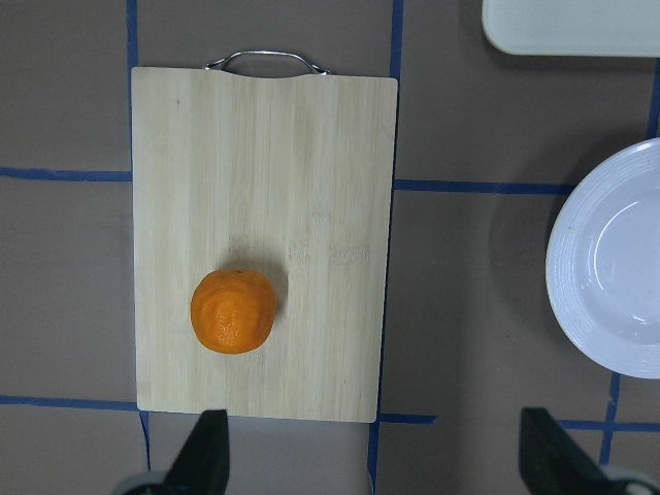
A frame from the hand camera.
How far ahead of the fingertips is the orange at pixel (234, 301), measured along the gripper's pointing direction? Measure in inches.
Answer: About 9.4 in, forward only.
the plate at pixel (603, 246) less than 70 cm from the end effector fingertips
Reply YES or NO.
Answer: YES.
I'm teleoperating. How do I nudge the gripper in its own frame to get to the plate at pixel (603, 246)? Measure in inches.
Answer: Shift 9.5 in right, 1.1 in up and 11.7 in forward.
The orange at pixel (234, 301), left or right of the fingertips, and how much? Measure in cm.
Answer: 9.6 cm left.
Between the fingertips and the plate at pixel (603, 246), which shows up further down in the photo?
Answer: The fingertips are further down in the photo.
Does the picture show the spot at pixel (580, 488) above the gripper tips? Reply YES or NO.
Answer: NO.
